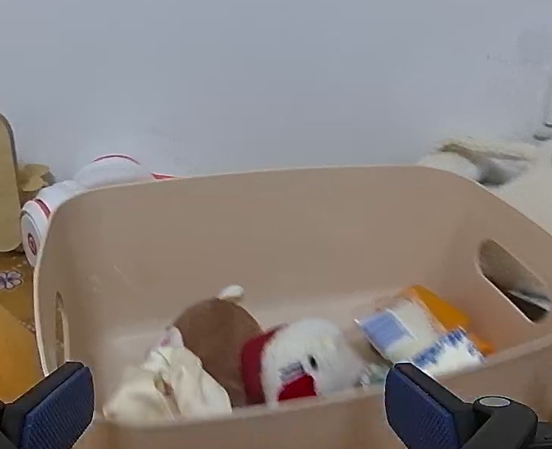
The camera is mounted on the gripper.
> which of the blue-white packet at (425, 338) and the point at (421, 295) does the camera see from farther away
The point at (421, 295)
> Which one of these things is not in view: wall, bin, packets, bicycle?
Bicycle
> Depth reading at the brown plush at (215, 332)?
31.3 centimeters
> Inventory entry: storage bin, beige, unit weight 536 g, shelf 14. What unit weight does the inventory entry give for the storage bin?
The unit weight given is 536 g.
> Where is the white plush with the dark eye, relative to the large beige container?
Inside it
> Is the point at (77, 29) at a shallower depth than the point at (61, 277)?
No
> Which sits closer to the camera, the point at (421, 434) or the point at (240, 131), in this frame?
The point at (421, 434)
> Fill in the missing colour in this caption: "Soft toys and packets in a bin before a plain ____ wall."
White
